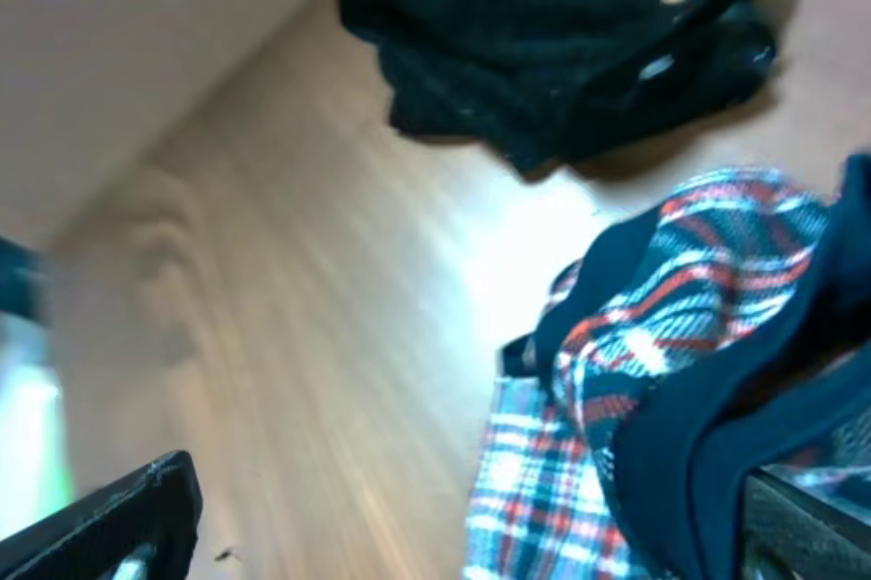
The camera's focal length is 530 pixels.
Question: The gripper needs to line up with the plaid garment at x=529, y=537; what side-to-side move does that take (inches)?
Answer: 1.4 to the right

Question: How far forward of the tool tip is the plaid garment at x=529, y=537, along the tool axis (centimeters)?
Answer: 13.3

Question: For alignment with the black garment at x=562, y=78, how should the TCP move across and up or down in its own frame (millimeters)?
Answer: 63 to the right and 55 up

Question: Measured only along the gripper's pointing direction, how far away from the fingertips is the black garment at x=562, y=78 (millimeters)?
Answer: 296

